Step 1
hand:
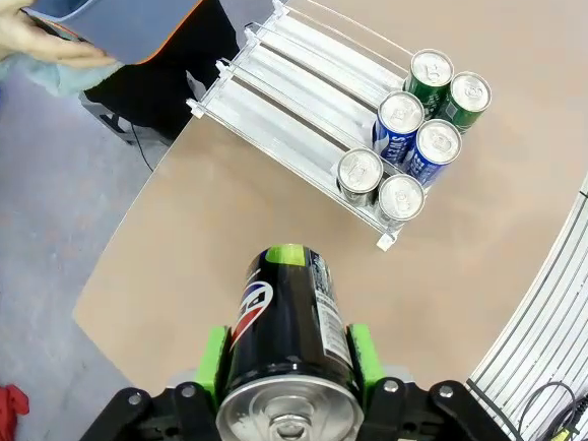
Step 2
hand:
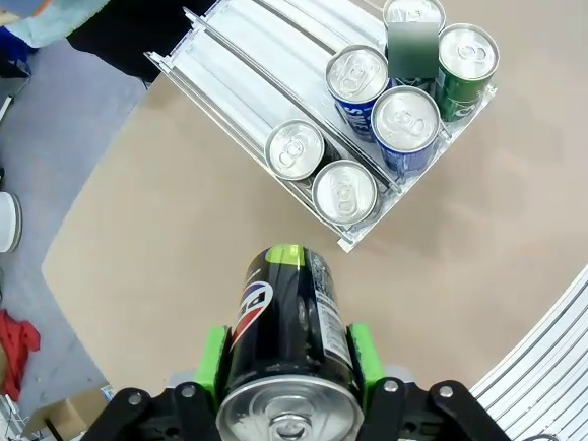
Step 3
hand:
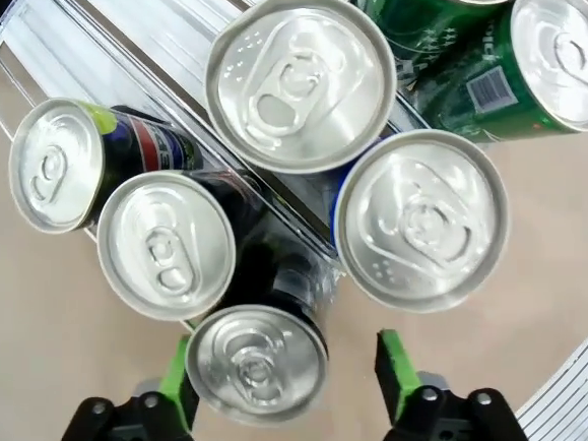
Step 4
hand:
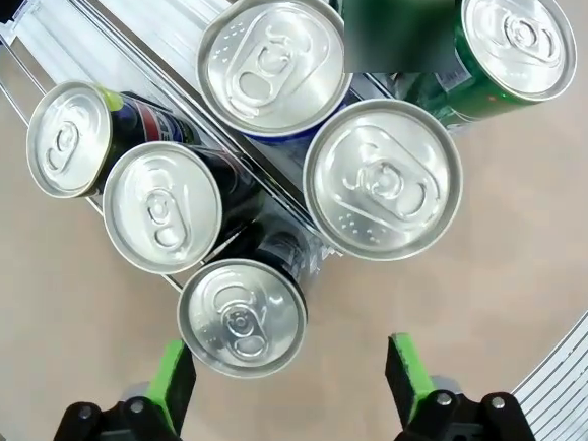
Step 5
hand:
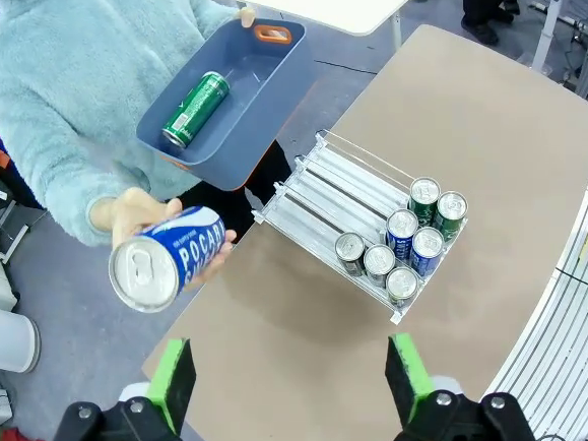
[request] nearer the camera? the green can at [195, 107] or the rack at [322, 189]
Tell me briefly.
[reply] The green can is in front.
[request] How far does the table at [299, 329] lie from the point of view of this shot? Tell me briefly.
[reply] Looks like 694 mm.
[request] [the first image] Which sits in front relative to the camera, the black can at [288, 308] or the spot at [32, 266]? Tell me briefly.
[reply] The black can at [288, 308], I think.
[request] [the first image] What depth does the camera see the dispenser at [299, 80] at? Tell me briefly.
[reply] 550 mm or so.
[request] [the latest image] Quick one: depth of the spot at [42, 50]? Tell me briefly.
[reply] Roughly 454 mm.
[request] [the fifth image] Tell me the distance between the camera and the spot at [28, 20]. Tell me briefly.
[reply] Somewhere near 416 mm.
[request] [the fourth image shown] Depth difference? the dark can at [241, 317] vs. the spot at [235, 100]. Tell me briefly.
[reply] Around 26 mm deeper.
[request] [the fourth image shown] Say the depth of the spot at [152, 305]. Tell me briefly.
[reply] I'd estimate 277 mm.
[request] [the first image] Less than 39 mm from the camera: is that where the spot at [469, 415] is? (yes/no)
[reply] no
